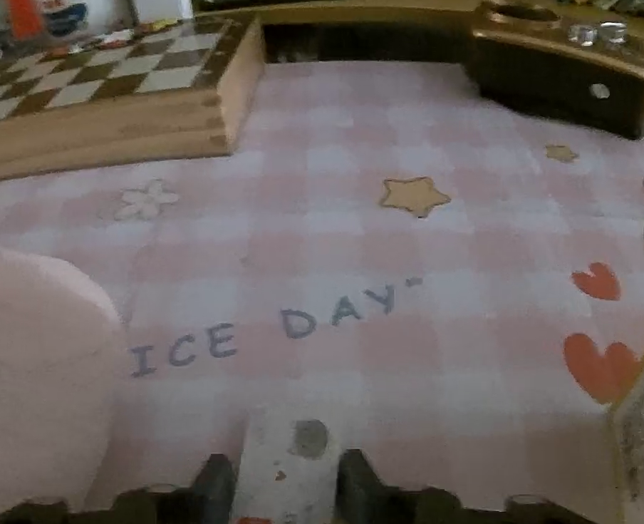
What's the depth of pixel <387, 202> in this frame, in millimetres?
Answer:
264
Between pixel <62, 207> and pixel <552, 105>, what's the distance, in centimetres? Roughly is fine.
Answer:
31
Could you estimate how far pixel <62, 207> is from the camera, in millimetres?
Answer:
282
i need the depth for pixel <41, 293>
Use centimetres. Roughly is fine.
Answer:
13
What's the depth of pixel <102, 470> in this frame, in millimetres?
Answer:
165
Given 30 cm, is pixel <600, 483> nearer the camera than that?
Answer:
yes
